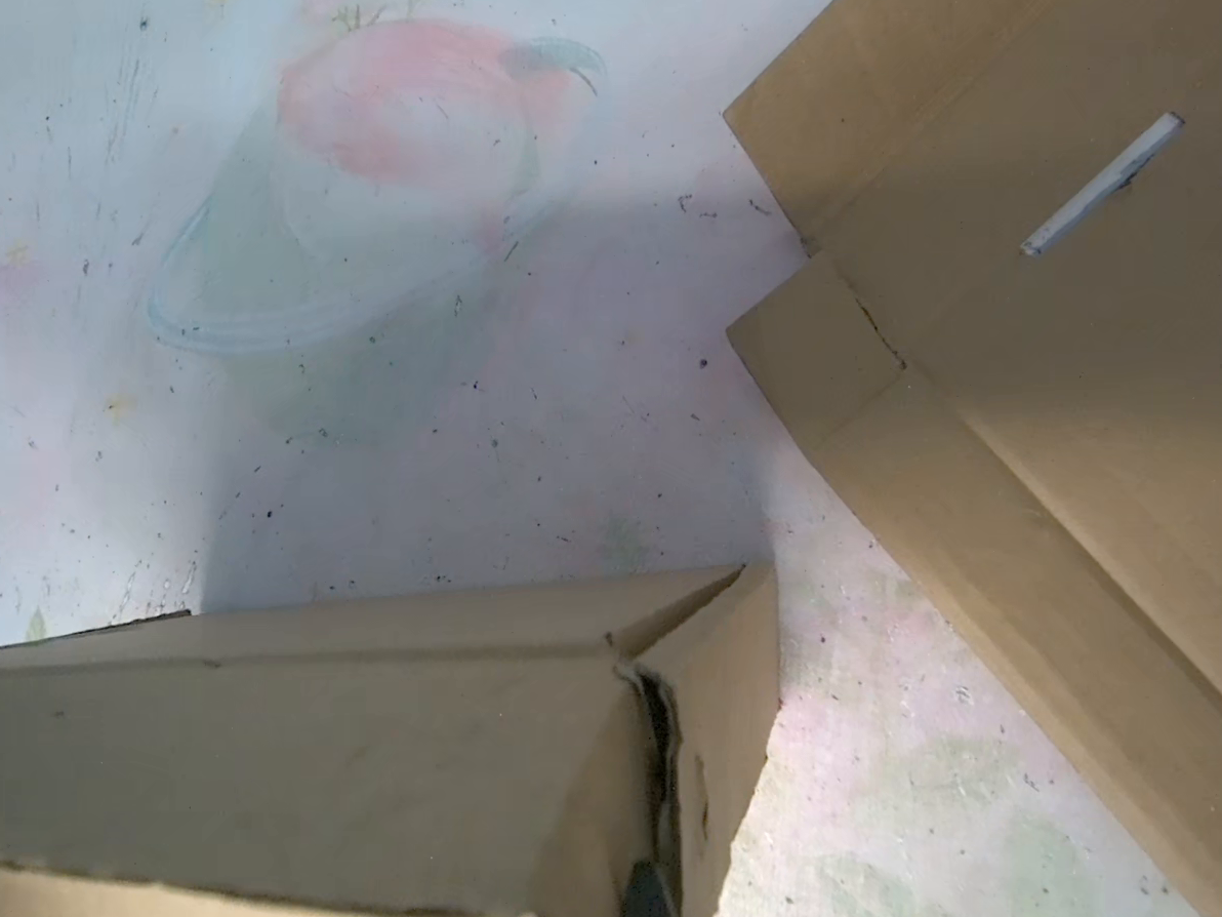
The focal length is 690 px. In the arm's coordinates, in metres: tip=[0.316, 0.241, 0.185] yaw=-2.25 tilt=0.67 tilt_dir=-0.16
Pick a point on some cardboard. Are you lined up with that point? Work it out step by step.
Cardboard: pixel (1207, 446)
Spot straight below the gripper: (771, 707)
Error right in the picture ≈ 0.133 m
Error up in the picture ≈ 0.079 m
Picture right, in the arm's axes = (cos(yaw), sin(yaw)) = (cos(-2.25), sin(-2.25)) = (-0.628, -0.778)
Picture up, in the arm's axes = (-sin(yaw), cos(yaw)) = (0.778, -0.628)
Move = error right * picture right + error up * picture up = 0.133 * (-0.628, -0.778) + 0.079 * (0.778, -0.628) = (-0.022, -0.153) m
Goal = tip + move = (0.316, 0.241) + (-0.022, -0.153) = (0.294, 0.088) m
Length of the move = sqrt((-0.022)^2 + (-0.153)^2) = 0.155 m
Lined up (within 0.02 m)? 0.155 >= 0.02, so no
